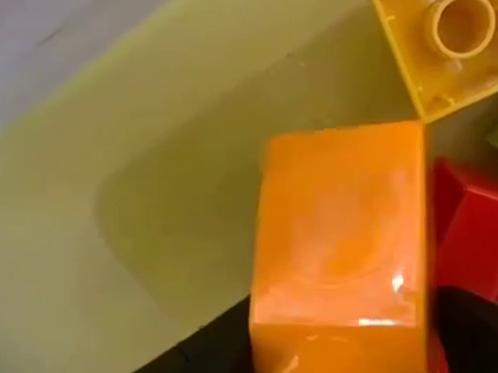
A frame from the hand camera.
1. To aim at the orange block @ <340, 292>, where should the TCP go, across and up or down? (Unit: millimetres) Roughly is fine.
left by 6 mm and up by 19 mm
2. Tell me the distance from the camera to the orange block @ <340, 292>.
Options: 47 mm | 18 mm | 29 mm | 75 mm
75 mm
